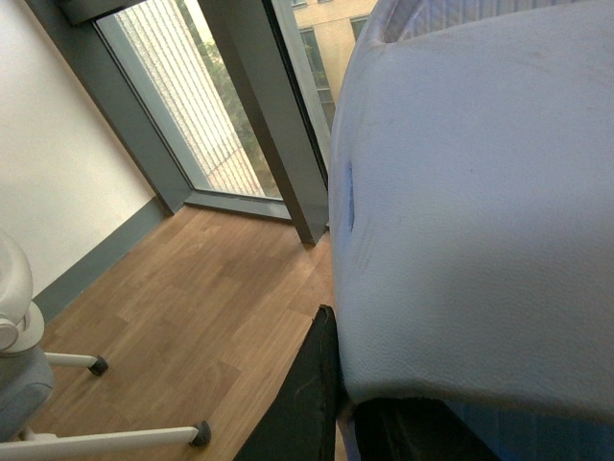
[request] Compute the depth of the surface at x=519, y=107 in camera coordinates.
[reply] 2.7 inches
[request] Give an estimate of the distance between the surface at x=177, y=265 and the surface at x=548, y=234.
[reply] 57.2 inches
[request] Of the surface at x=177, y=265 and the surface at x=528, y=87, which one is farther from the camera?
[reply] The surface at x=177, y=265
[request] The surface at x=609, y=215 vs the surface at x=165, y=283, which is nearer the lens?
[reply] The surface at x=609, y=215
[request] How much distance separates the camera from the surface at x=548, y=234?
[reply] 2.4 inches
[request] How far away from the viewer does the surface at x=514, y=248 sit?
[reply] 2.4 inches
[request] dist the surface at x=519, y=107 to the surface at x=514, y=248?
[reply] 1.1 inches
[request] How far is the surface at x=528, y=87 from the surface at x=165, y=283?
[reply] 55.1 inches
